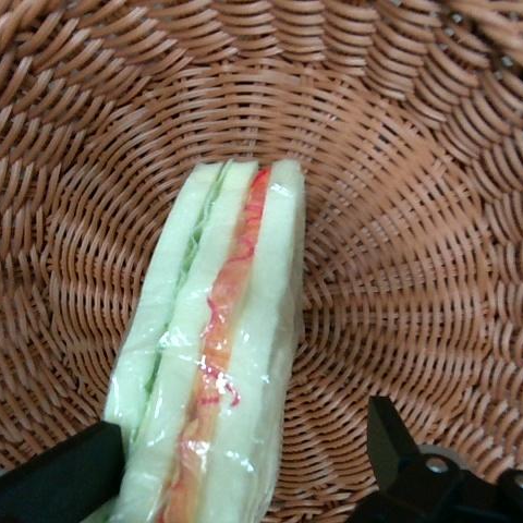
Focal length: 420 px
> Exercise: find the lateral displacement from the fingertips to the round reddish-brown basket near (x=450, y=274). No need to be exact. Answer in a sentence.
Measured sideways from the fingers, the position of the round reddish-brown basket near (x=450, y=274) is 9 centimeters to the right.
> How big is the gap between the gripper tips and the sandwich near (x=222, y=349)? No need to be exact. Answer in a sentence.
Right now, the sandwich near (x=222, y=349) is 5 centimeters from the gripper tips.
> As seen by the hand camera, should the hand move up or down to line up on the round reddish-brown basket near (x=450, y=274)? Answer in a sentence.
To be aimed dead at the round reddish-brown basket near (x=450, y=274), I should move in my camera view up.
